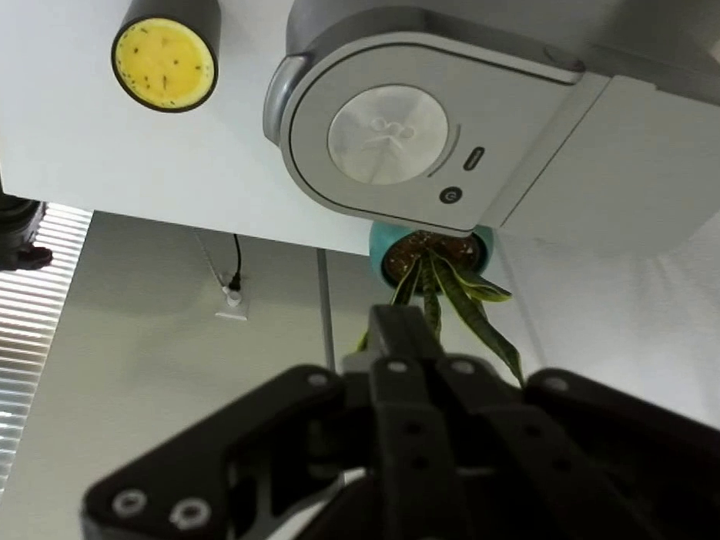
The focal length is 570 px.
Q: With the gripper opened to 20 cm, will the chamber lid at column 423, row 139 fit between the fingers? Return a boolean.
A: true
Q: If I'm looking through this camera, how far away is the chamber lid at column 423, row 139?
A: 29.2 cm
